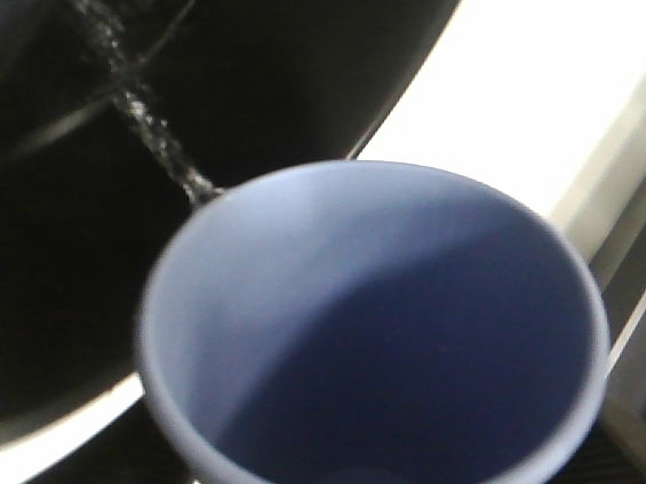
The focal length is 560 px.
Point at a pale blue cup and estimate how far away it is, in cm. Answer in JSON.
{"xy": [377, 346], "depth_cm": 16.2}
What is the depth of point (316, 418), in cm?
16.8
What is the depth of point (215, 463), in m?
0.069
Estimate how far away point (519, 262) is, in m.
0.132
